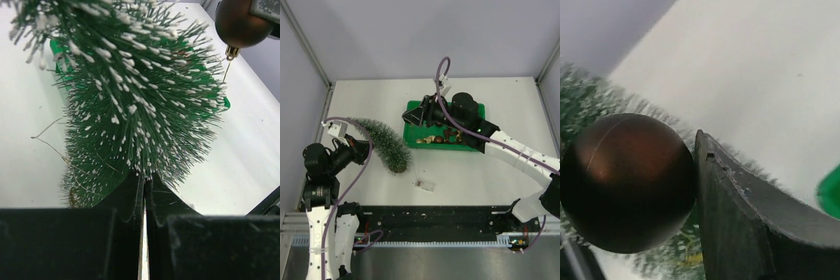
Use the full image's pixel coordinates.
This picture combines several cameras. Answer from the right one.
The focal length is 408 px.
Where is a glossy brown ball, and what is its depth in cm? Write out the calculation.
Position in the image: (626, 182)
Endpoints: (591, 124), (664, 241)
Size in the image = √((664 − 591)² + (241 − 124)²) = 138 px
Actual size ≈ 4.4 cm
Distance = focal length × actual size / size in the image = 408 × 4.4 / 138 = 13.0 cm
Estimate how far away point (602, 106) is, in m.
0.24
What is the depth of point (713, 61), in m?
0.58
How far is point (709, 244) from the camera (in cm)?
6.8
